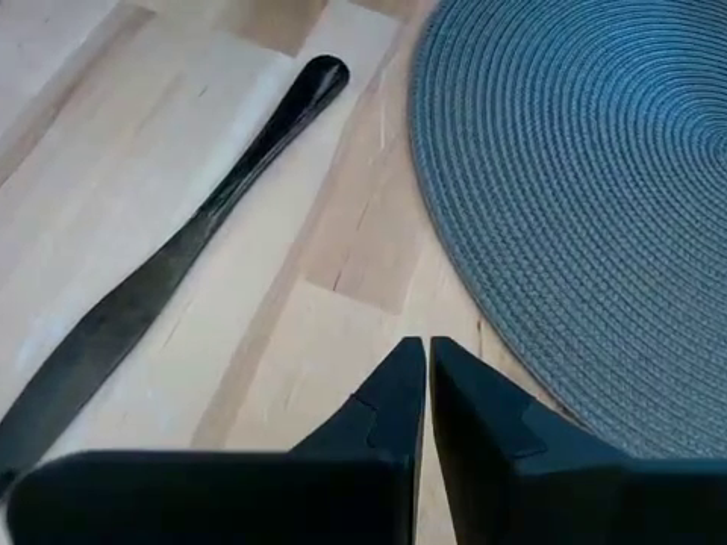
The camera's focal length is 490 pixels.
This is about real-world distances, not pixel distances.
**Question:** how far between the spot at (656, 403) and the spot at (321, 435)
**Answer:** ~19.1 cm

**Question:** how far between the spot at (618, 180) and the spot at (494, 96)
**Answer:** ~7.7 cm

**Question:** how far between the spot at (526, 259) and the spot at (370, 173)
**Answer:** ~8.1 cm

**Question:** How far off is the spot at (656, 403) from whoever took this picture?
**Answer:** ~19.8 cm

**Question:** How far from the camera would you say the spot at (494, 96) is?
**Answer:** ~25.5 cm

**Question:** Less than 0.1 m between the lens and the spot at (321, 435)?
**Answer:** yep

